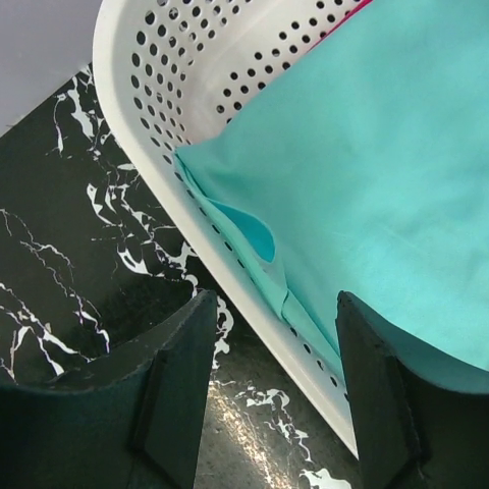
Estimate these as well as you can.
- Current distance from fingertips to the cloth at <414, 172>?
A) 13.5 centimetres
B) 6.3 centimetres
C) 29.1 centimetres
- A) 13.5 centimetres
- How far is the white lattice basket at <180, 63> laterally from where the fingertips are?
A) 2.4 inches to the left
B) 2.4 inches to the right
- A) 2.4 inches to the left
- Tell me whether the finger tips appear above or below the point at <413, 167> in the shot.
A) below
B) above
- A) below
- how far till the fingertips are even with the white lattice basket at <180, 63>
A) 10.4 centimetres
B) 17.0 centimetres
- B) 17.0 centimetres
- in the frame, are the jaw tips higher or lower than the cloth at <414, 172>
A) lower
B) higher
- A) lower
